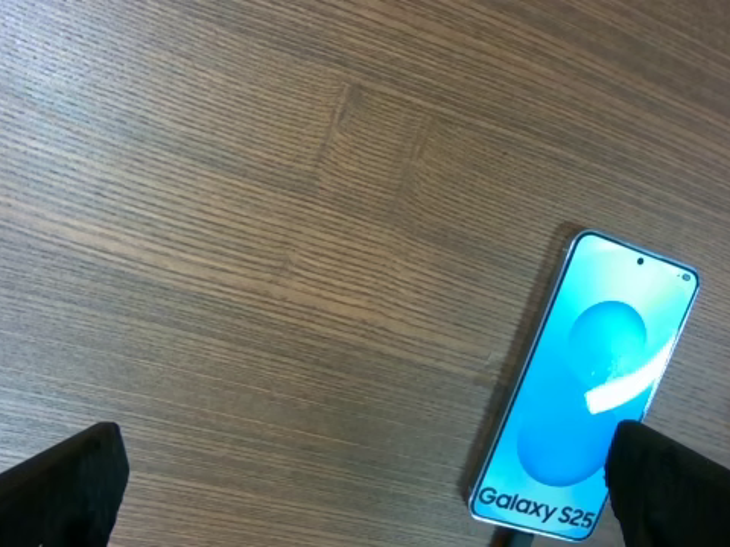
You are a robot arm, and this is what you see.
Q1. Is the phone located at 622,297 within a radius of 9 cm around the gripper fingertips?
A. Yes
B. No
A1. B. No

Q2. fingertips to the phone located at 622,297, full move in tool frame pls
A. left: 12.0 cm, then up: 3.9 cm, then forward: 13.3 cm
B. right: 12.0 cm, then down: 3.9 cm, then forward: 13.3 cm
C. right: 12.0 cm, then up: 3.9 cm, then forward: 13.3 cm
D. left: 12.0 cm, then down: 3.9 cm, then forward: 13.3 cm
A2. B. right: 12.0 cm, then down: 3.9 cm, then forward: 13.3 cm

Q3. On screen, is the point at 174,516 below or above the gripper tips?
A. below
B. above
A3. A. below

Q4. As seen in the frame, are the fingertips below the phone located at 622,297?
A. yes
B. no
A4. A. yes

